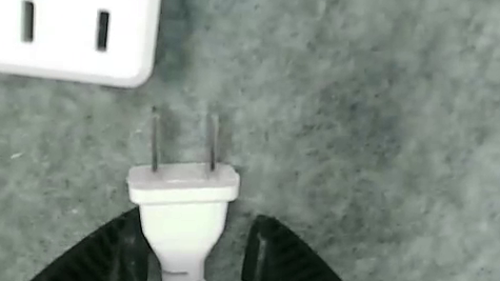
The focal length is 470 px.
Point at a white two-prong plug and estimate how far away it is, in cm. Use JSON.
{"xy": [182, 199], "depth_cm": 10.7}
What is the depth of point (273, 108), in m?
0.108
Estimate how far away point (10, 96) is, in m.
0.101
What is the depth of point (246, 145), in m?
0.111
